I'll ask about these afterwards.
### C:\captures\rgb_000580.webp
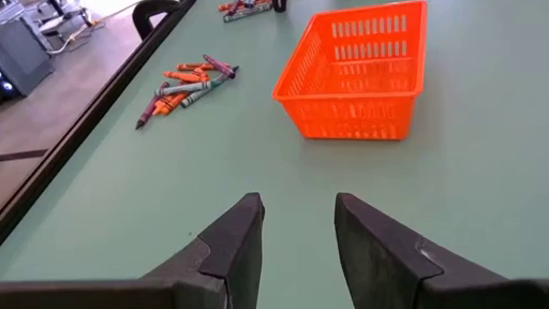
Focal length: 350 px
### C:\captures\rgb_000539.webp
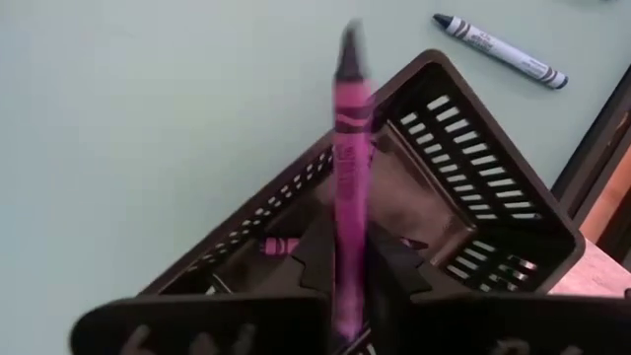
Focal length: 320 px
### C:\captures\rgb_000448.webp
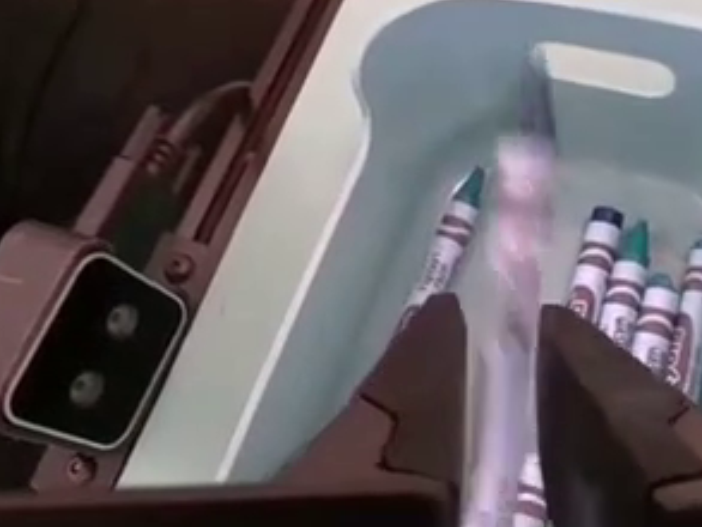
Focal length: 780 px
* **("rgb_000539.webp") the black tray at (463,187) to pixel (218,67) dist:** 15.3 cm
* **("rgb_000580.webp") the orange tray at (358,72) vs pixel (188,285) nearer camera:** pixel (188,285)
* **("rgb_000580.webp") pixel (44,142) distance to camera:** 208.3 cm
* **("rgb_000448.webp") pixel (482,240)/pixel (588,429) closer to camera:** pixel (588,429)
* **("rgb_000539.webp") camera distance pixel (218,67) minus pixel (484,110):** 4.5 cm
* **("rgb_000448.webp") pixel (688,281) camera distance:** 18.2 cm
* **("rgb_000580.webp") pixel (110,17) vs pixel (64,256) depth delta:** 322.6 cm
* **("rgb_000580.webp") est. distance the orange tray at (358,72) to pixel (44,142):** 227.6 cm
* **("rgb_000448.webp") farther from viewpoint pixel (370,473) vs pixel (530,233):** pixel (530,233)
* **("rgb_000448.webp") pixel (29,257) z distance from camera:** 19.4 cm
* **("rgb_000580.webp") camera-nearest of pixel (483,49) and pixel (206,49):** pixel (483,49)
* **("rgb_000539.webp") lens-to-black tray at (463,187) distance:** 17.7 cm
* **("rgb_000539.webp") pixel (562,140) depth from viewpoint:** 22.1 cm
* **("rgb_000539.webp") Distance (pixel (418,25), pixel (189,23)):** 13.8 cm
